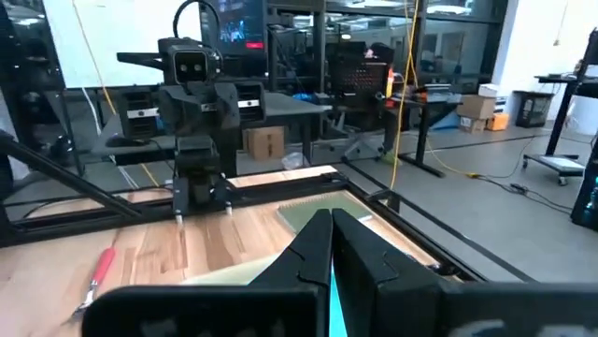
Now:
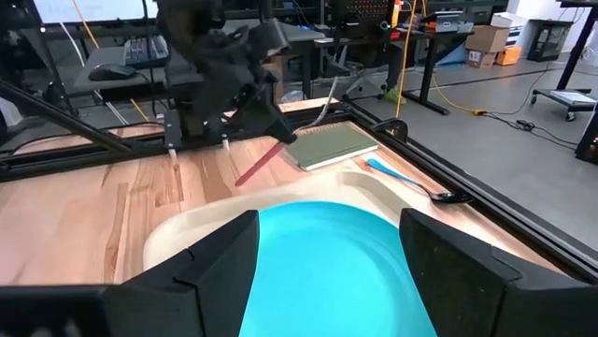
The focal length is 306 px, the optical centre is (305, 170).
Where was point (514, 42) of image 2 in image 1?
[501, 110]
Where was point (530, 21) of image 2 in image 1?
[514, 92]
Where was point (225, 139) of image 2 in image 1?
[229, 207]
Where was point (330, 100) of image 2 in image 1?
[328, 170]
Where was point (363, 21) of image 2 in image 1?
[359, 92]
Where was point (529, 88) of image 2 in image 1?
[519, 153]
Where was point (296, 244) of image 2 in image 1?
hidden
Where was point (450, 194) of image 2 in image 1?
[439, 265]
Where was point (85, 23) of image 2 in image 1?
[104, 88]
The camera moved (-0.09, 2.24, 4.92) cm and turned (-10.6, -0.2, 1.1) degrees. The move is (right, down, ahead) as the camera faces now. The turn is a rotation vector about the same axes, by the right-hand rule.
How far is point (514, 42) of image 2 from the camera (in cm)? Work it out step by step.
In image 1: (501, 110)
Lens distortion: small
Corrected for the turn = (501, 110) rotated by (10.6, 0.2, -1.1) degrees = (512, 44)
Parallax in x = 512 − 514 = -2 px, too small to triangulate
Depth ≈ 475.8 cm
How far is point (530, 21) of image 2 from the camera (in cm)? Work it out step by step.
In image 1: (514, 92)
Lens distortion: small
Corrected for the turn = (514, 92) rotated by (10.6, 0.2, -1.1) degrees = (528, 23)
Parallax in x = 528 − 530 = -2 px, too small to triangulate
Depth ≈ 468.5 cm
